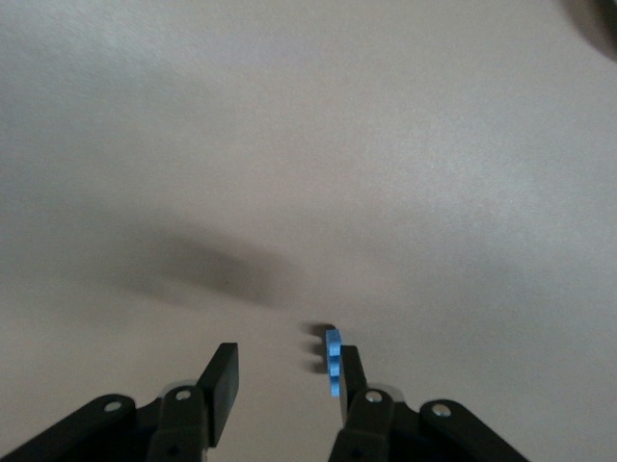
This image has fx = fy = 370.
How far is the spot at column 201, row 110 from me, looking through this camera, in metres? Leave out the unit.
0.198
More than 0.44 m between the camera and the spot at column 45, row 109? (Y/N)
N.
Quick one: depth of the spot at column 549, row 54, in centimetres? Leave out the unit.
20.4
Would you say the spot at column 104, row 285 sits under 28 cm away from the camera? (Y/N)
Y.
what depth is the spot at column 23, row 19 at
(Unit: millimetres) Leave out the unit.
181
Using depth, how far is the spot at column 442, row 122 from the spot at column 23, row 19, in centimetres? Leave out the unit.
21.9
